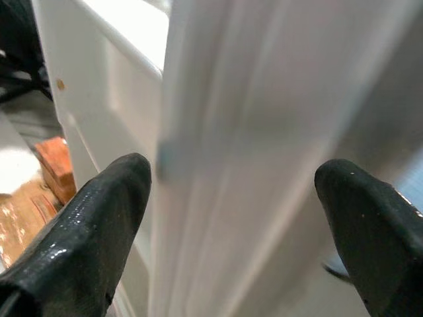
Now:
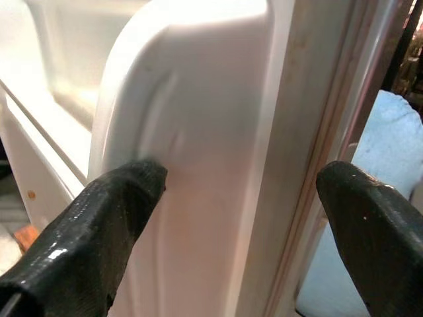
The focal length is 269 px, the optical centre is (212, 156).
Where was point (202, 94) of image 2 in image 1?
out of view
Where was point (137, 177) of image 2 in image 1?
on the gripper
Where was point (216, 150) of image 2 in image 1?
out of view
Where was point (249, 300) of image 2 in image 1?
hidden
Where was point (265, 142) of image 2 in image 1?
out of view
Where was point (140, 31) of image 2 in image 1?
out of view
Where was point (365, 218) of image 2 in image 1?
on the gripper
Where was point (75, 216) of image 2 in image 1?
on the gripper
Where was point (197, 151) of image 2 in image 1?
out of view
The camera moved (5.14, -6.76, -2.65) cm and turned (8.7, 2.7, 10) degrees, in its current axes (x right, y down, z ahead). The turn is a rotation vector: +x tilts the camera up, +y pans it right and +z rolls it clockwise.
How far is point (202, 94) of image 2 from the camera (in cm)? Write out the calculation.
In image 1: out of view, so can't triangulate
Depth by eye ≈ 10.4 cm
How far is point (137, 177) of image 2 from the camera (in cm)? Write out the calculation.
In image 1: it moves with the camera, so can't triangulate
Depth by eye ≈ 8.7 cm
